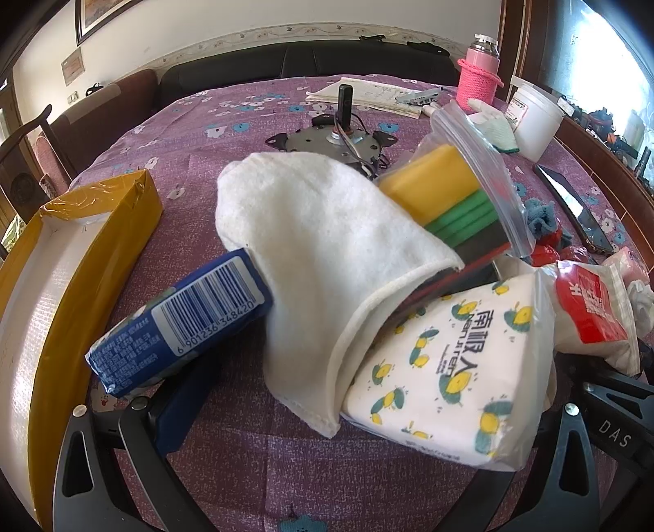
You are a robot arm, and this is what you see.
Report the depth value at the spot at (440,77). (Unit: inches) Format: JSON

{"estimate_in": 38.9}

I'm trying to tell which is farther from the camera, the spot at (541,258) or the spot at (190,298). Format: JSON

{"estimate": "spot at (541,258)"}

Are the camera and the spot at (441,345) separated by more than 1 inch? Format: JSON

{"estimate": true}

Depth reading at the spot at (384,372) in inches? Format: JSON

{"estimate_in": 2.8}

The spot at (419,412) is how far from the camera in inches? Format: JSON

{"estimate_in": 2.1}

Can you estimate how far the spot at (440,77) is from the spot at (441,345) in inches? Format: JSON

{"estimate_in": 63.2}

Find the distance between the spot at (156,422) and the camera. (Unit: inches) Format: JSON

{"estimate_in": 2.1}

